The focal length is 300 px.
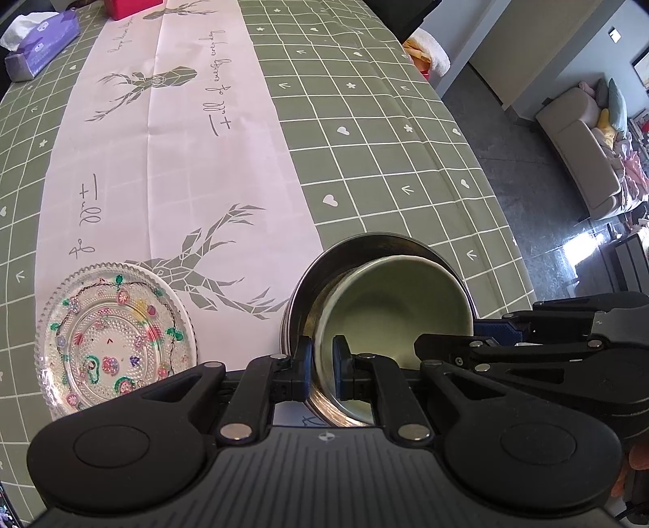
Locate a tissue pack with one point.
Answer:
(40, 42)

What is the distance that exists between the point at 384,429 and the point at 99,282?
24.8cm

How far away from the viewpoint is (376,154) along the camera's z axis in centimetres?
34.4

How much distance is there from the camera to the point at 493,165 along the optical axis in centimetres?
159.4

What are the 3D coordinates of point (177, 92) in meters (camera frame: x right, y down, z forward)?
(-0.192, -0.230, 0.307)

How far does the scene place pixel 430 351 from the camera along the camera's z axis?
6.63 inches

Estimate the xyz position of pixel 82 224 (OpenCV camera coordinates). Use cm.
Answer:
(-24.5, -4.7, 23.0)

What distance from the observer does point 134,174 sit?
0.855ft

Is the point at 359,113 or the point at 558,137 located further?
the point at 558,137

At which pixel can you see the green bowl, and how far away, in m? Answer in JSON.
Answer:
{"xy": [389, 312], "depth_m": 0.189}

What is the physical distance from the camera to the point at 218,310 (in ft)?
0.793

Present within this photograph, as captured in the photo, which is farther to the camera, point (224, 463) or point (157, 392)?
point (157, 392)

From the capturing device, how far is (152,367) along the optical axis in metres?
0.198

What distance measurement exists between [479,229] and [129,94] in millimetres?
497

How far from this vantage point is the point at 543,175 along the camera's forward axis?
1774mm

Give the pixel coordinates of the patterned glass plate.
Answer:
(115, 339)

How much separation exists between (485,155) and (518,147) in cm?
50.9

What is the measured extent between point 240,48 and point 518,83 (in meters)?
2.423

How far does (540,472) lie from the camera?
37 mm

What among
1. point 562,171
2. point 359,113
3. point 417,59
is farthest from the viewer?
point 562,171
